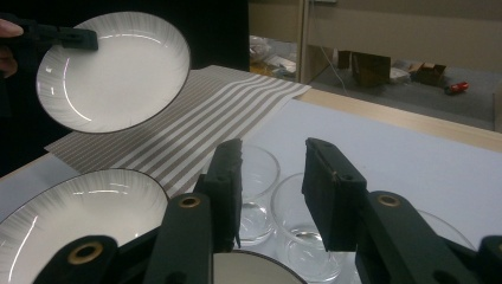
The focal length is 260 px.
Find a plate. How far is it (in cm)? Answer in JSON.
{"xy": [105, 88], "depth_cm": 32.6}
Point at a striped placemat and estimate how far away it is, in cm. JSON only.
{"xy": [229, 98], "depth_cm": 52.3}
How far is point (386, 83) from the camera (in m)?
1.888
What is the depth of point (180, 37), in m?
0.340
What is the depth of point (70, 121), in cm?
28.9
